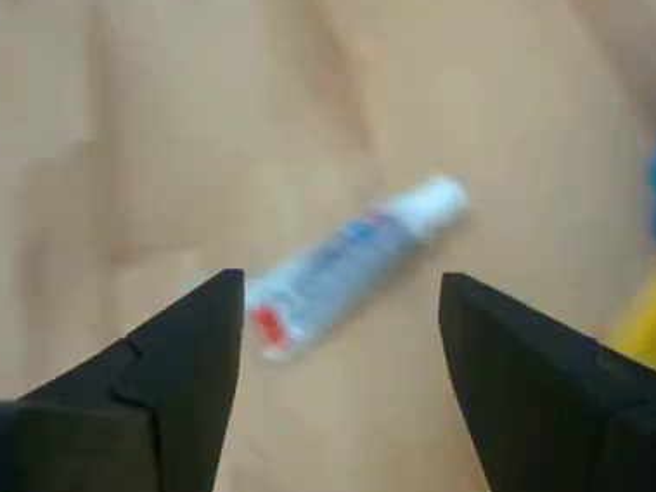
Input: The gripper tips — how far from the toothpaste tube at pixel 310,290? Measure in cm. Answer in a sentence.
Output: The straight-line distance between the gripper tips and the toothpaste tube at pixel 310,290 is 11.8 centimeters.
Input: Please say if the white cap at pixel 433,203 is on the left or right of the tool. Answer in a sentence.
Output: The side of the gripper that the white cap at pixel 433,203 is on is the right.
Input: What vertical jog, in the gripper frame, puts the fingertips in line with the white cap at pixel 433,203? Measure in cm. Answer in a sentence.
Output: For the arm to point straight at the white cap at pixel 433,203, its up/down shift in the gripper's own frame is 2.6 centimeters down.
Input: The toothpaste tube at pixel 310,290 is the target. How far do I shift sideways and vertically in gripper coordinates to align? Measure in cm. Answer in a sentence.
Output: To center the toothpaste tube at pixel 310,290 on the tool axis, the gripper moves 0.6 centimeters to the left and 5.9 centimeters down.
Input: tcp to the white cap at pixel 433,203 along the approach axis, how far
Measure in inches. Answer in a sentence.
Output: The approach depth from the fingertips to the white cap at pixel 433,203 is about 4.5 inches.
